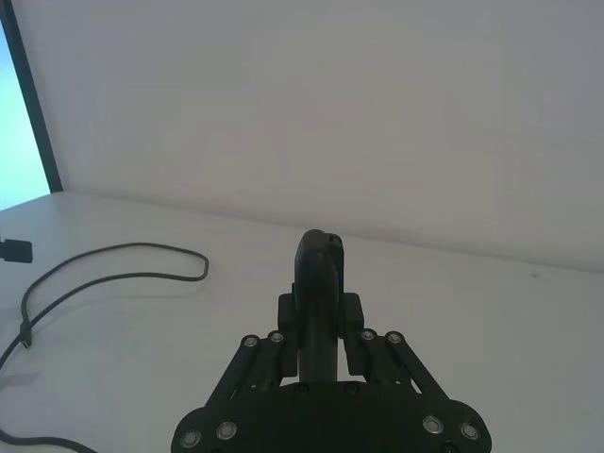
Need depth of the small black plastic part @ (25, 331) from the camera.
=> 37.3 cm
